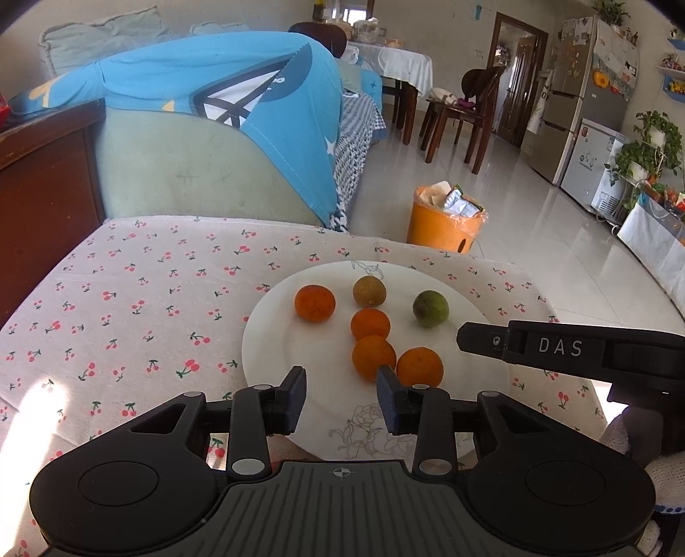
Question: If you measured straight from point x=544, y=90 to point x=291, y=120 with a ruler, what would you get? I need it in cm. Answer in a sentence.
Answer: Between point x=544, y=90 and point x=291, y=120, the distance is 353.9 centimetres.

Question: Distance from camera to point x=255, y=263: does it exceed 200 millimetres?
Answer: Yes

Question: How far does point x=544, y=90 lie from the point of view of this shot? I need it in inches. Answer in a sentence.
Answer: Relative to the camera, point x=544, y=90 sits at a depth of 91.5 inches.

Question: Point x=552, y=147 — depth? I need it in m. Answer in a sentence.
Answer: From the lens, point x=552, y=147 is about 2.322 metres away.

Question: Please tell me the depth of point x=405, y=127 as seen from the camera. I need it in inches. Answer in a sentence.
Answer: The distance between the lens and point x=405, y=127 is 87.5 inches.

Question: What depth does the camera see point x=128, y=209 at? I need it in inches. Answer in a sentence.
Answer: From the lens, point x=128, y=209 is about 13.9 inches away.

